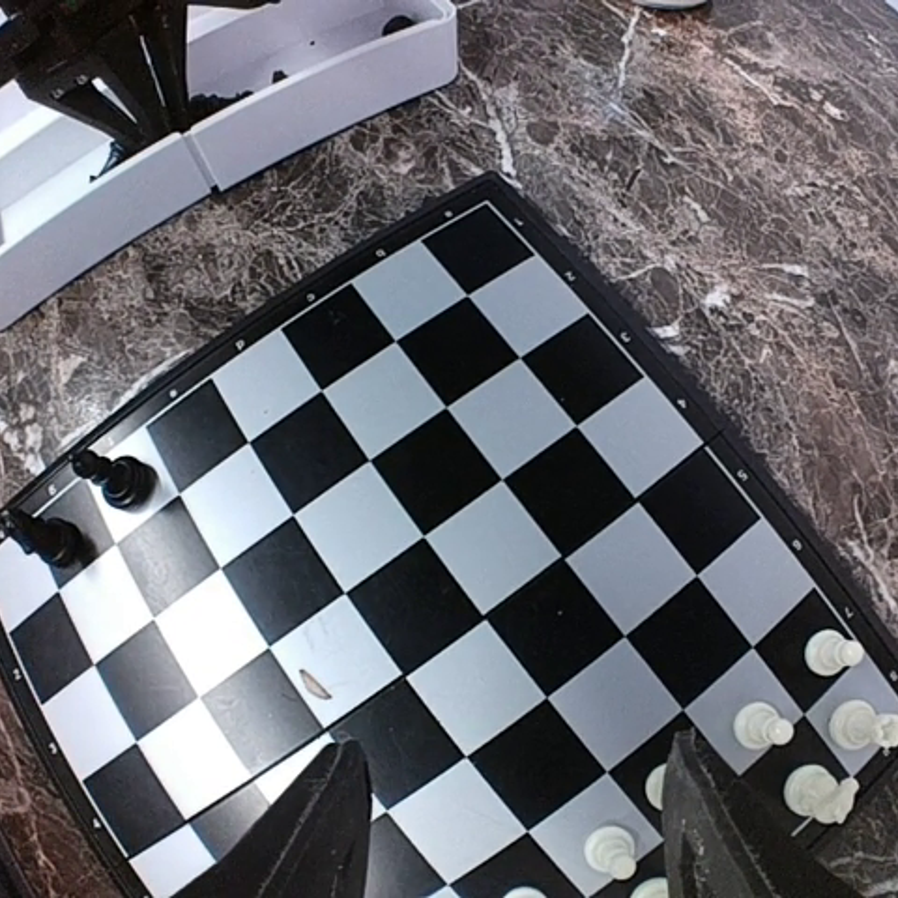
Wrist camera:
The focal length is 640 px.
horizontal and vertical gripper correction for the white tray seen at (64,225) = Left by 19.4 cm and up by 8.1 cm
the white pawn seen at (833,653) lateral side relative to the gripper = Right
fingertip distance (the board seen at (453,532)) = 11.6 cm
TCP to the white pawn seen at (833,653) along tool axis = 7.6 cm
